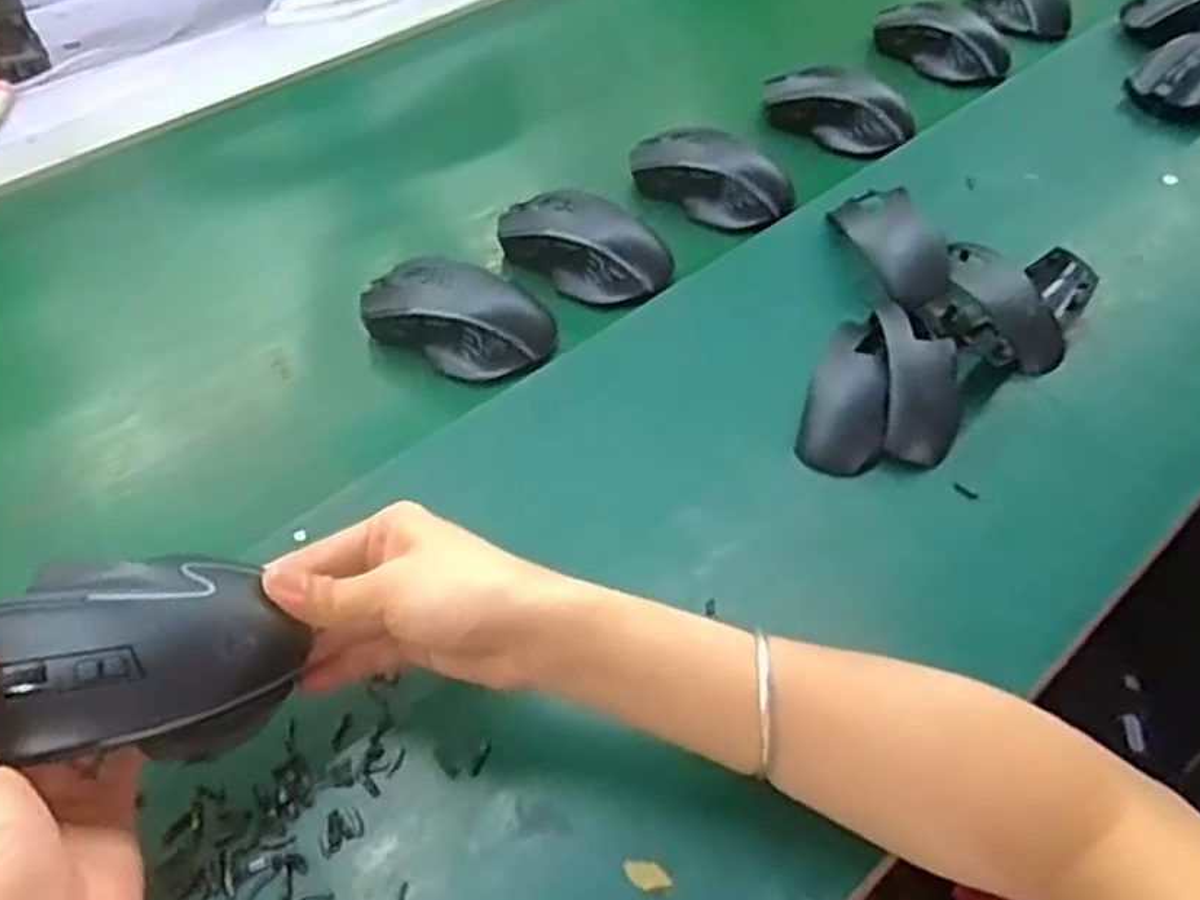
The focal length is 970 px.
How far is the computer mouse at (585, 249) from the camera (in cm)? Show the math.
Edge pixels: (514, 204), (661, 291)
Actual size ≈ 11.0 cm
Size in the image = √((661 − 514)² + (291 − 204)²) = 171 px
Distance = focal length × actual size / size in the image = 970 × 11.0 / 171 = 62.4 cm
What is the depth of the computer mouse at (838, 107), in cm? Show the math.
Edge pixels: (768, 81), (908, 141)
Actual size ≈ 11.7 cm
Size in the image = √((908 − 768)² + (141 − 81)²) = 152 px
Distance = focal length × actual size / size in the image = 970 × 11.7 / 152 = 74.7 cm
